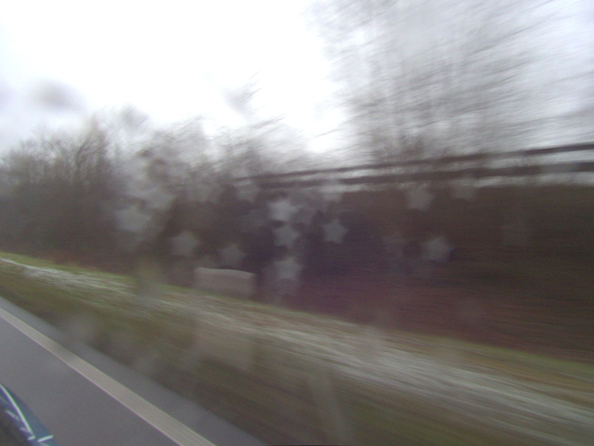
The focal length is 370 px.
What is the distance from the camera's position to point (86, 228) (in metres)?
24.3

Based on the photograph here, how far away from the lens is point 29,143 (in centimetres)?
3033

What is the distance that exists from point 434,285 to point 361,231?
363 centimetres

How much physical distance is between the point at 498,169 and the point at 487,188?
45 cm

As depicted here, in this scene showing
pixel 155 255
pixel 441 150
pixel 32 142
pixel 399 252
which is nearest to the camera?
pixel 441 150

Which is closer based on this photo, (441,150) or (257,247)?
(441,150)

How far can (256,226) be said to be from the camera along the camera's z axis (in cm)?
1179

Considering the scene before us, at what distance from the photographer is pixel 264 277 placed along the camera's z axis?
38.1 feet

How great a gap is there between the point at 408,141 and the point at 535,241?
3.89 metres

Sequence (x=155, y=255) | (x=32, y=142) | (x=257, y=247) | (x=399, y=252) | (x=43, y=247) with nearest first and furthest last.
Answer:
(x=399, y=252) < (x=257, y=247) < (x=155, y=255) < (x=43, y=247) < (x=32, y=142)

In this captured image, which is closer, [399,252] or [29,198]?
[399,252]

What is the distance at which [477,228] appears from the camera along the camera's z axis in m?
7.52

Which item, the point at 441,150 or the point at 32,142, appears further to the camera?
the point at 32,142

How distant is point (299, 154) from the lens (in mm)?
12032

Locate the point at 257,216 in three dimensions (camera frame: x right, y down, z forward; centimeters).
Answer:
(-126, -20, 1191)

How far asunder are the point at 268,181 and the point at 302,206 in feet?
5.92

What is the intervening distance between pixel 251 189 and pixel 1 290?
25.0ft

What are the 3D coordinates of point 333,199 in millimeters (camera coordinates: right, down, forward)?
(1128, -698, 11299)

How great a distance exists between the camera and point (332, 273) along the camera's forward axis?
33.1 ft

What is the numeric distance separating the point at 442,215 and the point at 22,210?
109 feet

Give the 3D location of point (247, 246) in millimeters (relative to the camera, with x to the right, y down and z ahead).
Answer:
(-1574, 745, 11929)

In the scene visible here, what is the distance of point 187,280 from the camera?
13356 millimetres

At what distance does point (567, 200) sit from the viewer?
6.94 metres
